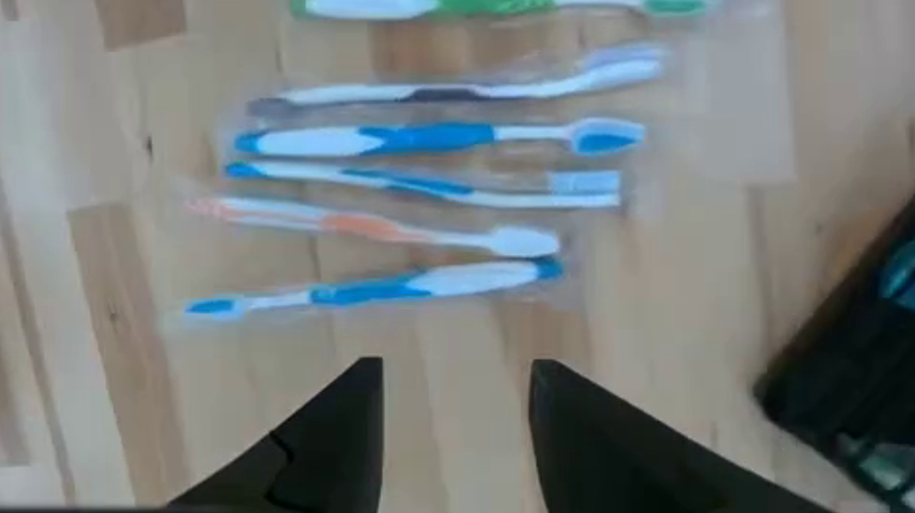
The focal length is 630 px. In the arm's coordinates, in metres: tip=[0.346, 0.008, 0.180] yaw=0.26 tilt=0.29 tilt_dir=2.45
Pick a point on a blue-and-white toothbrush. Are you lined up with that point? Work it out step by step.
Blue-and-white toothbrush: at (596, 137)
Spot straight below the gripper: (489, 266)
Gap right in the image ≈ 0.046 m
Gap up in the image ≈ 0.059 m
Image right, in the arm's axes = (cos(yaw), sin(yaw)) = (cos(0.26), sin(0.26)) = (0.966, 0.257)
Image up, in the arm's axes = (-sin(yaw), cos(yaw)) = (-0.257, 0.966)
Move = gap right * image right + gap up * image up = 0.046 * (0.966, 0.257) + 0.059 * (-0.257, 0.966) = (0.029, 0.069) m
Goal = tip + move = (0.346, 0.008) + (0.029, 0.069) = (0.375, 0.077) m
Distance to move = sqrt(0.029^2 + 0.069^2) = 0.075 m
Lined up (within 0.02 m)? 0.075 >= 0.02, so no
